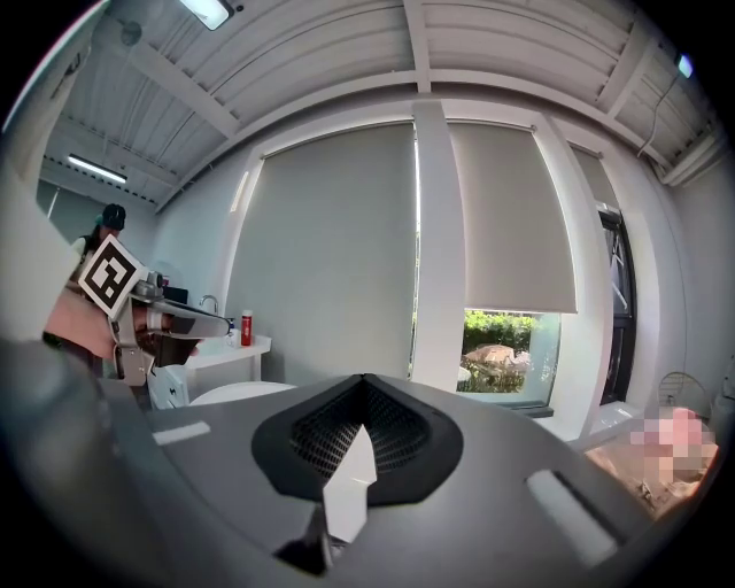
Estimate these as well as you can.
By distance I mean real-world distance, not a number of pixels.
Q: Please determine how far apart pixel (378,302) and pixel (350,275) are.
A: ~0.230 m
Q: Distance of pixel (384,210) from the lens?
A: ~1.006 m
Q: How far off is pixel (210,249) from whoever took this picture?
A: ~1.256 m
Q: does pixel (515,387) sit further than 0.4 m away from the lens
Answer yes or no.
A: yes
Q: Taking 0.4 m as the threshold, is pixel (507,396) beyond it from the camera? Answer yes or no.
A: yes
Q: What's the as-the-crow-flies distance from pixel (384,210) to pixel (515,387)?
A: ~1.439 m
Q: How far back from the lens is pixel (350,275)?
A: ~1.007 m
